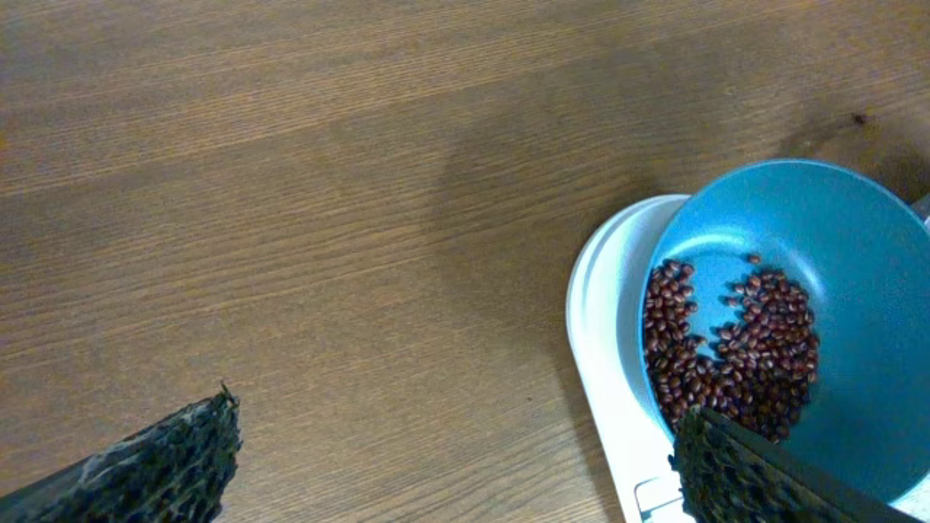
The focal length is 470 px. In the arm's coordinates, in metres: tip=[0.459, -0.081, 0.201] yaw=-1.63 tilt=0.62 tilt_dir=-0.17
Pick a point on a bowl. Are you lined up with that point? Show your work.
Bowl: pixel (799, 211)
Where the gripper would land, going straight down: (438, 367)
Error right in the picture: about 0.196 m
Error up in the picture: about 0.089 m
Picture right, in the arm's axes = (cos(yaw), sin(yaw)) = (cos(-1.63), sin(-1.63)) = (-0.059, -0.998)
Picture up, in the arm's axes = (-sin(yaw), cos(yaw)) = (0.998, -0.059)
Move = error right * picture right + error up * picture up = 0.196 * (-0.059, -0.998) + 0.089 * (0.998, -0.059) = (0.077, -0.201) m
New position = tip + move = (0.459, -0.081) + (0.077, -0.201) = (0.536, -0.282) m
Distance to move = sqrt(0.077^2 + (-0.201)^2) = 0.215 m
Lined up (within 0.02 m)? 0.215 >= 0.02, so no
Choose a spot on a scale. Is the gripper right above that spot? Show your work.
Scale: pixel (612, 266)
Where the gripper would land, going straight down: (438, 367)
Error right in the picture: about 0.102 m
Error up in the picture: about 0.061 m
Picture right, in the arm's axes = (cos(yaw), sin(yaw)) = (cos(-1.63), sin(-1.63)) = (-0.059, -0.998)
Picture up, in the arm's axes = (-sin(yaw), cos(yaw)) = (0.998, -0.059)
Move = error right * picture right + error up * picture up = 0.102 * (-0.059, -0.998) + 0.061 * (0.998, -0.059) = (0.055, -0.105) m
New position = tip + move = (0.459, -0.081) + (0.055, -0.105) = (0.514, -0.186) m
Distance to move = sqrt(0.055^2 + (-0.105)^2) = 0.119 m
Lined up (within 0.02 m)? 0.119 >= 0.02, so no
